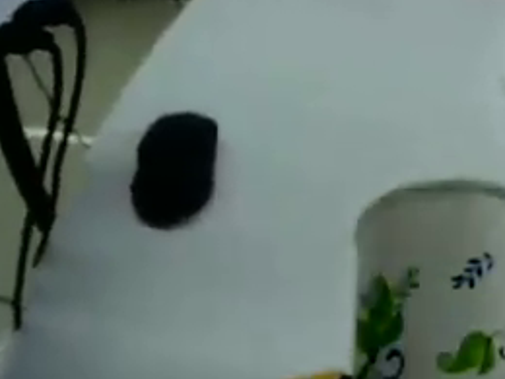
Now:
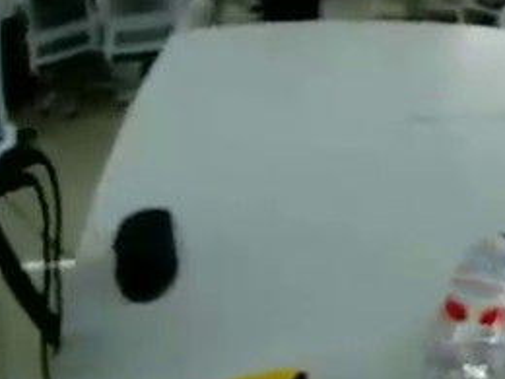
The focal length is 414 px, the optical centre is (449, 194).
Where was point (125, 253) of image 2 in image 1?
[150, 161]
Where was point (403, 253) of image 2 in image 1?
hidden
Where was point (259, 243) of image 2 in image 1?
[315, 187]
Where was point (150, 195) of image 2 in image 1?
[195, 98]
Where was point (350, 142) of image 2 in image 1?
[434, 98]
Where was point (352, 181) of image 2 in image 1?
[432, 143]
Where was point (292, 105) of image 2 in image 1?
[375, 40]
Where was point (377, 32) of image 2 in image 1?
out of view
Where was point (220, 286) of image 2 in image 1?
[258, 229]
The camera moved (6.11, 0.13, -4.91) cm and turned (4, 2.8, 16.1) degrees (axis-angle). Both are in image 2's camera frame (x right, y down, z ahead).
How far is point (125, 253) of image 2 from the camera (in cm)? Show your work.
In image 1: (150, 161)
Lens distortion: too large to triangulate
Depth by eye: about 25.8 cm
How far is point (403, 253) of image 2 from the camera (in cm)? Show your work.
In image 1: hidden, so can't triangulate
Depth by eye: about 36.9 cm
